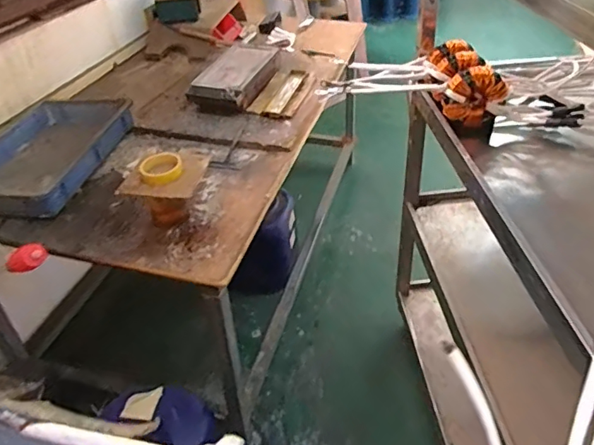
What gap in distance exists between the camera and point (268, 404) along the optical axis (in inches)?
67.75

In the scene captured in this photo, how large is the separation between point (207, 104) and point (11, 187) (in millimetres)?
568

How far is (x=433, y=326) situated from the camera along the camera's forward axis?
1729 mm

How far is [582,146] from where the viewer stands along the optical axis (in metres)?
1.069

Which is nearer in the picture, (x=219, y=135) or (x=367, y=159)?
(x=219, y=135)

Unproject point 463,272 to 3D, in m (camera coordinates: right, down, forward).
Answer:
(0.465, 0.134, 1.363)

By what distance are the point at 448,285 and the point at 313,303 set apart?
778 mm

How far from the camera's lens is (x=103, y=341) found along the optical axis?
73.99 inches

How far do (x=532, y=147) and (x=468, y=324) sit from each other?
46.7 cm

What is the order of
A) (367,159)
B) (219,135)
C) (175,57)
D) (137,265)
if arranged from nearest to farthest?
(137,265) → (219,135) → (175,57) → (367,159)

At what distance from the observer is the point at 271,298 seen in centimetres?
192.3

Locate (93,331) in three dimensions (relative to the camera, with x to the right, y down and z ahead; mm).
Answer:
(-727, 382, 1928)

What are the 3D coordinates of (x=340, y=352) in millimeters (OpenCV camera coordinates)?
(170, 466, 1891)

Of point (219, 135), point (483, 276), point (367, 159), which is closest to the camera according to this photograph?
point (483, 276)

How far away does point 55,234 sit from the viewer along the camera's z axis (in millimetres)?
1225

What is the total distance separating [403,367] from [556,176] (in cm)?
105.5

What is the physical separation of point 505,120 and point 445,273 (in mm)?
458

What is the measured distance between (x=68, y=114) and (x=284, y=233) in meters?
0.839

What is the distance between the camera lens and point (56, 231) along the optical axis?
123.2 centimetres

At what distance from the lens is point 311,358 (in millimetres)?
1867

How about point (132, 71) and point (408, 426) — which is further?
point (132, 71)

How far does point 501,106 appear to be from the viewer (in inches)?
40.72

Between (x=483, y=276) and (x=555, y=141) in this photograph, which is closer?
(x=555, y=141)
